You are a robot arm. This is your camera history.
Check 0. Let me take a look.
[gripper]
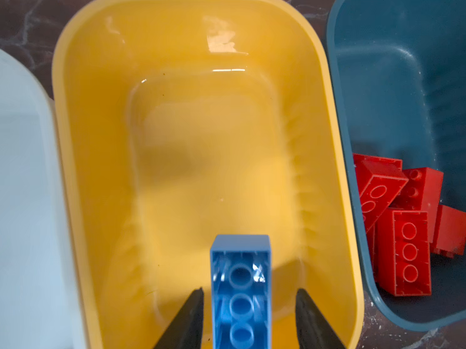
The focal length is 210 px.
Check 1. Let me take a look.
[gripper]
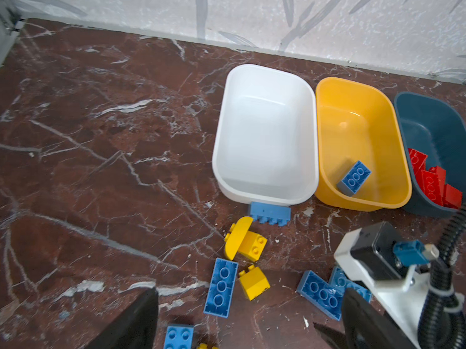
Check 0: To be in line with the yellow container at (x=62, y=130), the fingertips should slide 9.8 cm left.
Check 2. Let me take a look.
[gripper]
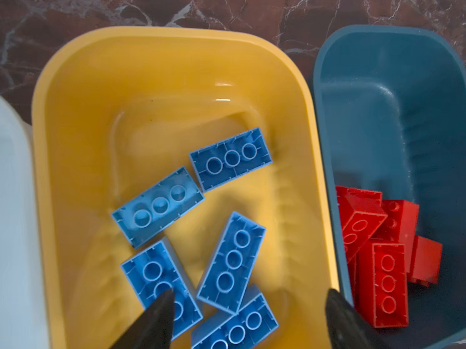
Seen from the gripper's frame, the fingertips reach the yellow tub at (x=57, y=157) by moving 10.3 cm left, 4.8 cm up and 4.8 cm forward.
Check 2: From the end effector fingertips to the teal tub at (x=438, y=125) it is 25.2 cm.
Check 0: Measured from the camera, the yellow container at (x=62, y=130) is 11.3 cm away.
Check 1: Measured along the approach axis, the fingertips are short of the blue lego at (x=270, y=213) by 20.9 cm.
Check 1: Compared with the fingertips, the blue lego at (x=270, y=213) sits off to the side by 3.6 cm right.
